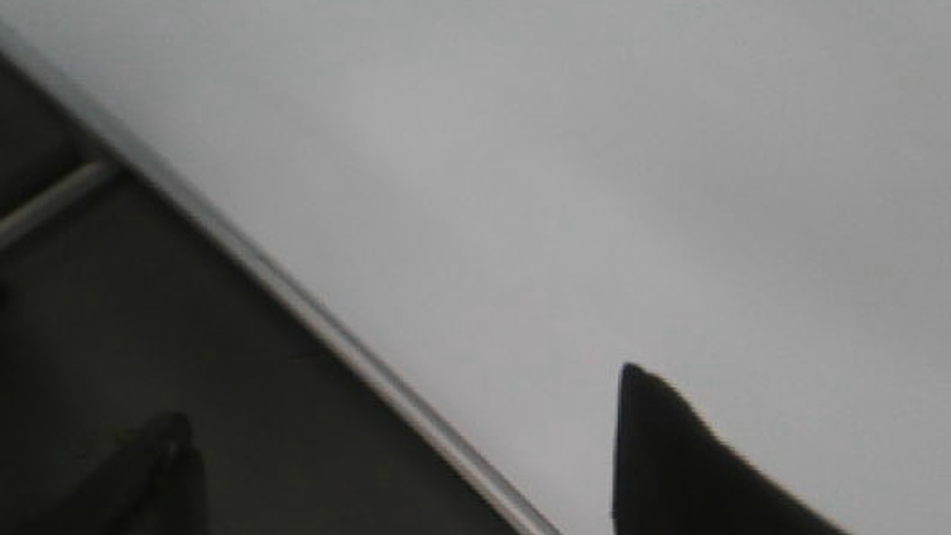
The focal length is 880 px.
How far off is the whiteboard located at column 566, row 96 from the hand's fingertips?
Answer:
Approx. 28.4 centimeters.
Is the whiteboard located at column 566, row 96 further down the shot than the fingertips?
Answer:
No.
